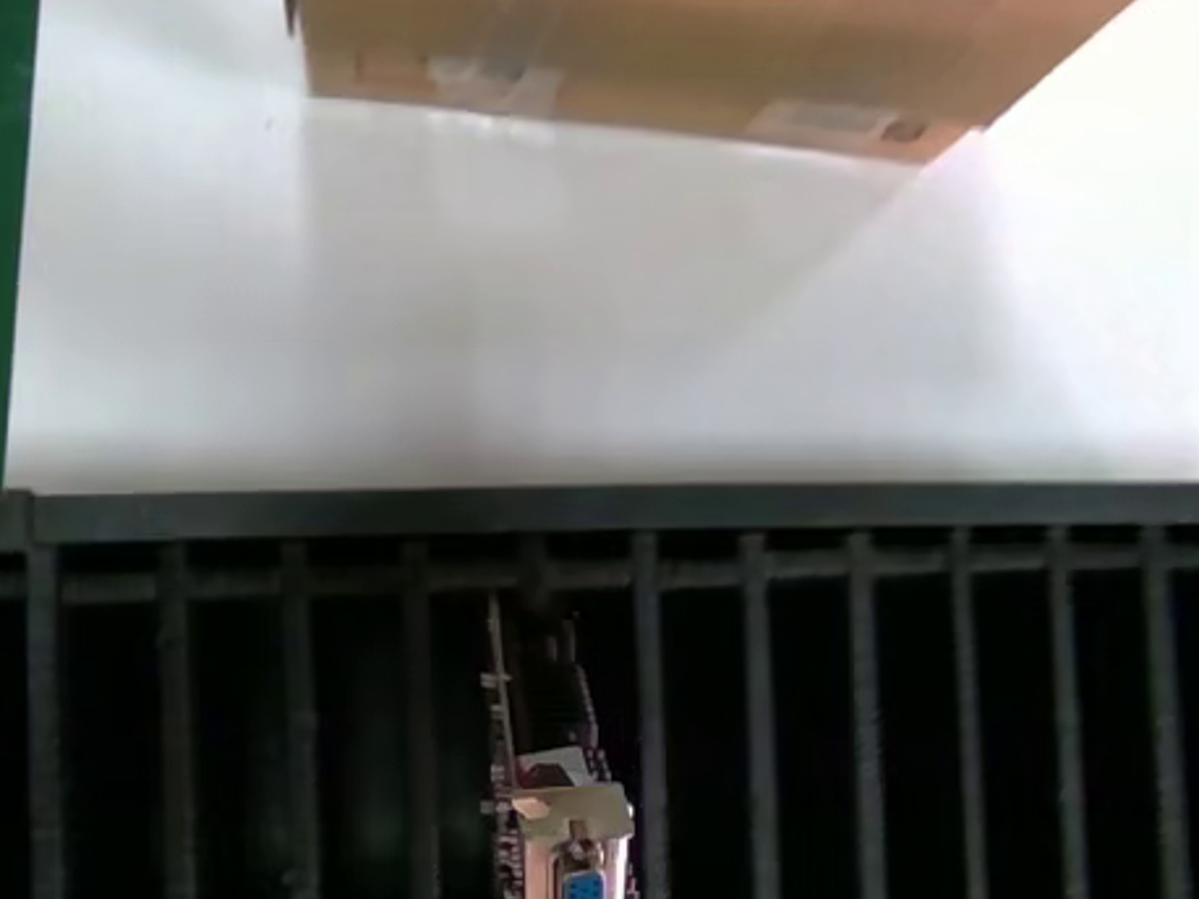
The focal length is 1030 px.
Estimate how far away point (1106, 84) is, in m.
0.52
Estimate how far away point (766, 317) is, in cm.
47.3
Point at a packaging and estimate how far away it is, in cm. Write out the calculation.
Pixel: (860, 53)
Opposite edges: (309, 56), (1067, 56)
Span in pixels = 1067 − 309 = 758 px
True span ≈ 29.7 cm
Distance = focal length × true span ÷ span in pixels = 1030 × 29.7 ÷ 758 = 40.4 cm
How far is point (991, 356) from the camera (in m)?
0.49
